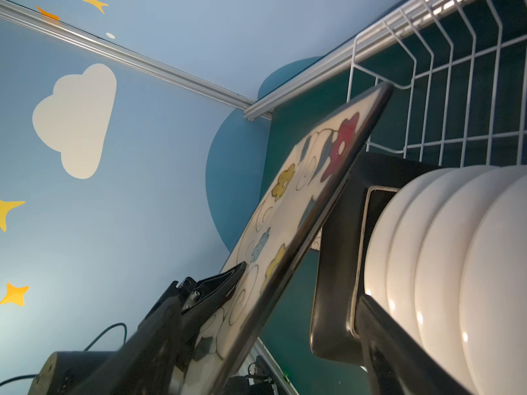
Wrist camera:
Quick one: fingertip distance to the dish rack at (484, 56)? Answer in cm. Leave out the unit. 41.3
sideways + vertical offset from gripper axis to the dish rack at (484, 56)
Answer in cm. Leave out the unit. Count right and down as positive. 29.3, -9.8
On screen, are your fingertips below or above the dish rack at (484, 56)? below
